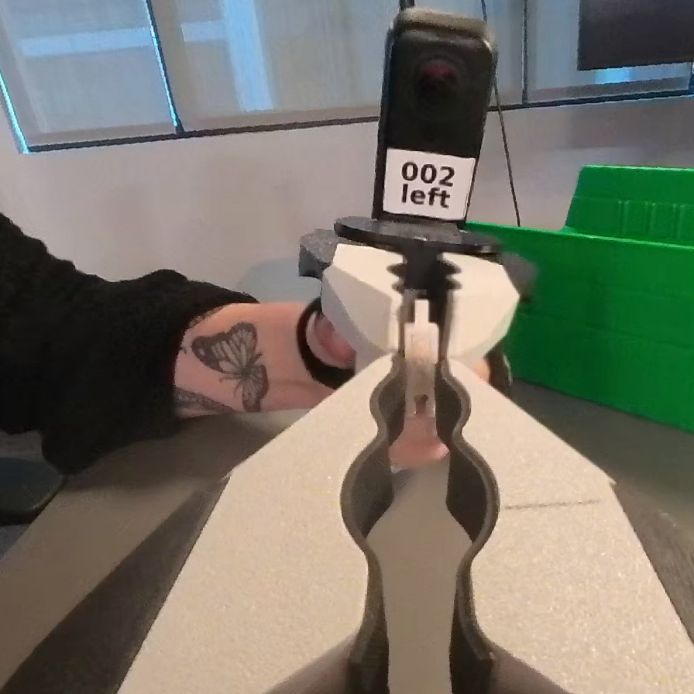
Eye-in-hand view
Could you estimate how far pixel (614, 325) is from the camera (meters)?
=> Roughly 0.323 meters.
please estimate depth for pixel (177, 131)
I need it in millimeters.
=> Depth: 3029 millimeters.
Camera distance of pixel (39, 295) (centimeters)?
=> Pixel (39, 295) sits about 41.1 centimeters away.
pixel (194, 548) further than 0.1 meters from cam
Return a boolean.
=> false
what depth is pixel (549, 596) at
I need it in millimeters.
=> Pixel (549, 596) sits about 71 millimeters away.
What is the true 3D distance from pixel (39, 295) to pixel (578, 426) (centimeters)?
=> That's roughly 33.1 centimeters.
